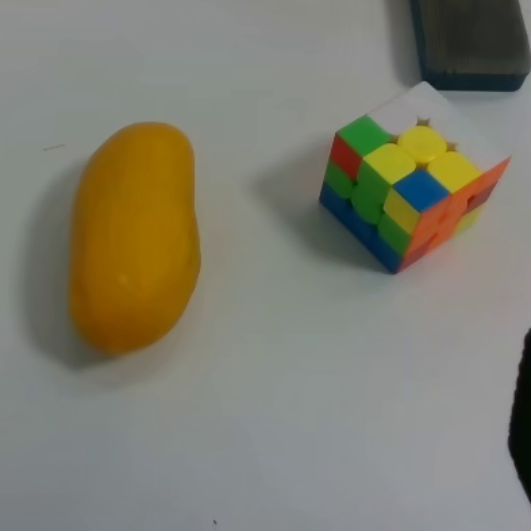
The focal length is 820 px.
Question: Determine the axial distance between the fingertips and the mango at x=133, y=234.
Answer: roughly 0.182m

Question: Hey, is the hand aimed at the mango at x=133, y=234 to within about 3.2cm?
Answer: nope

